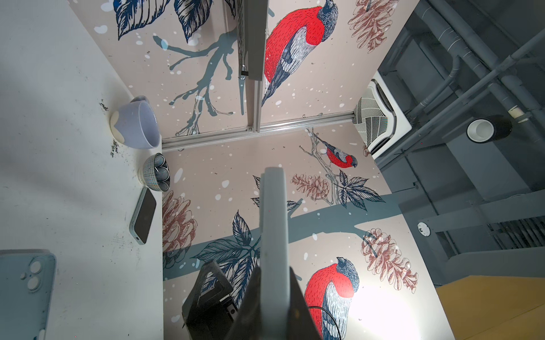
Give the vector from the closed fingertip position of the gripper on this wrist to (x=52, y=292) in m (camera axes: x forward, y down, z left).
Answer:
(0.177, 0.117, 0.309)

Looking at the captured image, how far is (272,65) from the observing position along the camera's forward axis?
675 millimetres

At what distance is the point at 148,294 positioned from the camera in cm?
50.9

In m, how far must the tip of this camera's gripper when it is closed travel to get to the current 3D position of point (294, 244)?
0.685

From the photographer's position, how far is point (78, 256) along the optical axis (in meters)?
0.320

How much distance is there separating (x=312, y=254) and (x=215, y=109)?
655mm

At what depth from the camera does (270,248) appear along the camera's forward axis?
7.7 cm

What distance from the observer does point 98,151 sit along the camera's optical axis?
41.2 centimetres

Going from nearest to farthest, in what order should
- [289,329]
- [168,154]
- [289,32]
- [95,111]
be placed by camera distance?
[289,329]
[95,111]
[289,32]
[168,154]

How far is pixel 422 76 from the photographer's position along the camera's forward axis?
6.615ft

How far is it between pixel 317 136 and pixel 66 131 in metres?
0.861

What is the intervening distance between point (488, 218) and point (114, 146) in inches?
98.14

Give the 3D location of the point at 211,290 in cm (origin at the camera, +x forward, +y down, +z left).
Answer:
(25.4, 15.5, 7.9)

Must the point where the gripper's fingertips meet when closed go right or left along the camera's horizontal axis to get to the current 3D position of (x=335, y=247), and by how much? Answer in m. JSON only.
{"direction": "right", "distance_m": 0.246}

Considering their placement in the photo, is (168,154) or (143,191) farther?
(168,154)

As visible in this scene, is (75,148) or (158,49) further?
(158,49)

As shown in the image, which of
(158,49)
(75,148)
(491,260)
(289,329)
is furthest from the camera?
(491,260)

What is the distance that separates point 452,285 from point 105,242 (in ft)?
7.115

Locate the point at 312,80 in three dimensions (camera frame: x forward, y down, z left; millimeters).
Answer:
(777, -325, -165)

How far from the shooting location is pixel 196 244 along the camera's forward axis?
71.4 centimetres

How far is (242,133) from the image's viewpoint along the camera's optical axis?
91.0cm

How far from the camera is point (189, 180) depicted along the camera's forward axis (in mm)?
811

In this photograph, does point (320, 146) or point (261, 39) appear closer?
point (261, 39)

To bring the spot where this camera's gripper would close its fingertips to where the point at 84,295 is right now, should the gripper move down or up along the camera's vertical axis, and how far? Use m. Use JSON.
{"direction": "down", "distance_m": 0.153}

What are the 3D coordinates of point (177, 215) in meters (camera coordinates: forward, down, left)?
(0.752, 0.183, 0.368)

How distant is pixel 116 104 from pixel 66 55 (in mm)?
152

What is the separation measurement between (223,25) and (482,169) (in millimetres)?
2269
